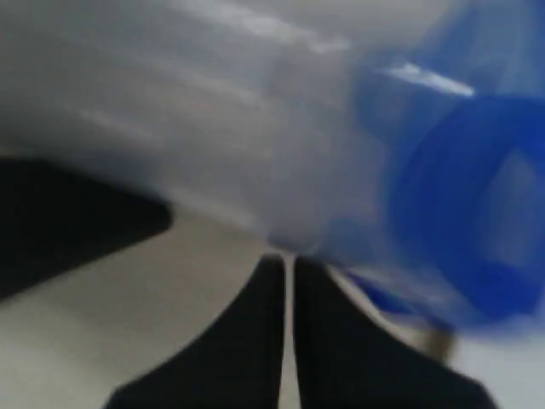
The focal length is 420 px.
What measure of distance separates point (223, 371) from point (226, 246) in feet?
0.276

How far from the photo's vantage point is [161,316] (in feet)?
0.469

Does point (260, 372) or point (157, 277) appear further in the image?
point (157, 277)

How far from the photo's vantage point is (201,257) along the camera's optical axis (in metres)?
0.143

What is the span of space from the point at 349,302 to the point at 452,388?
0.034 metres

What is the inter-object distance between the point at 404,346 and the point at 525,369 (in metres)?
0.130

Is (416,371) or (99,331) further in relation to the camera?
(99,331)

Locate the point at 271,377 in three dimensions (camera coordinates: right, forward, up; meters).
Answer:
(0.000, 0.063, -0.028)

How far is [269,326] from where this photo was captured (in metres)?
0.077

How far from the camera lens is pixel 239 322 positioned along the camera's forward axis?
0.079 m

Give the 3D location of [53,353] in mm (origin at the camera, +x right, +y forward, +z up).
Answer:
(-73, 142, -55)

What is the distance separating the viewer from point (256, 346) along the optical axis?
69 mm

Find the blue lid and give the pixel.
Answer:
[468,214]

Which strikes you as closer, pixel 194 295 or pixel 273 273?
pixel 273 273

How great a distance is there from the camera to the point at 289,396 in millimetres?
159

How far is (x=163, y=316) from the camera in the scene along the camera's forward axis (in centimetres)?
14.3

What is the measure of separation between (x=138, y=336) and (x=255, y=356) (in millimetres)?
92

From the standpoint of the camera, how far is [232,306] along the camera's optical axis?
3.39 inches
